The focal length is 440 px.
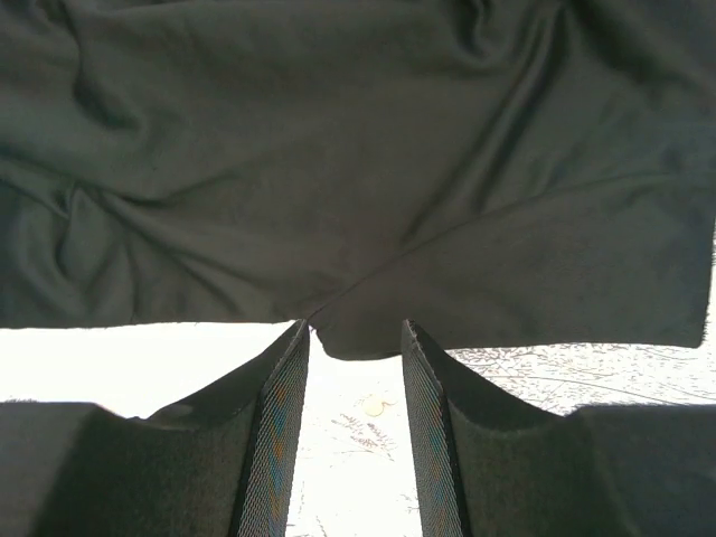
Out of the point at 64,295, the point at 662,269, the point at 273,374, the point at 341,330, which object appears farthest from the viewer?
the point at 64,295

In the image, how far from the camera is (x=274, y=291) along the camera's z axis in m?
0.231

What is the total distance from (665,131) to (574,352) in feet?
0.330

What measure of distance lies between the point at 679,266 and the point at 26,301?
357 mm

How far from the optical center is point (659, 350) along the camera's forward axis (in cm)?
19.0

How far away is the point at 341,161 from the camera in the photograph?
0.700 ft

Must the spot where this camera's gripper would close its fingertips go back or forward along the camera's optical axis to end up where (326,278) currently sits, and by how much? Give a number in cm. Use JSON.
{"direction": "forward", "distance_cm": 7.4}

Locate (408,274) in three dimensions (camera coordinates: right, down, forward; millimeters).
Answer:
(24, 0, 212)

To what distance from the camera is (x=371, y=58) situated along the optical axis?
0.667 ft

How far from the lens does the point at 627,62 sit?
0.178 meters

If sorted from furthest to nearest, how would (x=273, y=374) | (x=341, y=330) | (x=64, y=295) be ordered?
(x=64, y=295) → (x=341, y=330) → (x=273, y=374)

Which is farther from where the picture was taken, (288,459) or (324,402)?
(324,402)

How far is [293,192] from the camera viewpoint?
222 mm

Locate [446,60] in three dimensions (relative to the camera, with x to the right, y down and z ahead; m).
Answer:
(0.039, -0.094, 0.194)

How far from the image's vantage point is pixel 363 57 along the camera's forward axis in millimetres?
204

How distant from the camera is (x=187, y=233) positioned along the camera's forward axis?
0.236m

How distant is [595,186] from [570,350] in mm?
74

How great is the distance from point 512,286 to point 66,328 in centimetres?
26.2

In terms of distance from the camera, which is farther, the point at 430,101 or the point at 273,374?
the point at 430,101

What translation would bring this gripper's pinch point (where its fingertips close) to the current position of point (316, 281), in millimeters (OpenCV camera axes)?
(-20, -15, 76)

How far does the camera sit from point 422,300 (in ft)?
0.696

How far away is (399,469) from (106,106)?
0.239m

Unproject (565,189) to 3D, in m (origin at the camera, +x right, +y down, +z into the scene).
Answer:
(0.090, -0.037, 0.190)

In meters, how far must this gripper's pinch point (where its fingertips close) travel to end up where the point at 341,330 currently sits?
0.077

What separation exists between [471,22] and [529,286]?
11.7 centimetres

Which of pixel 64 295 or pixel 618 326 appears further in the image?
pixel 64 295

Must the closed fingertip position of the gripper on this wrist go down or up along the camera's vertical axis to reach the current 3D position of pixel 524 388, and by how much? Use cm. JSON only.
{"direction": "down", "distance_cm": 3.5}
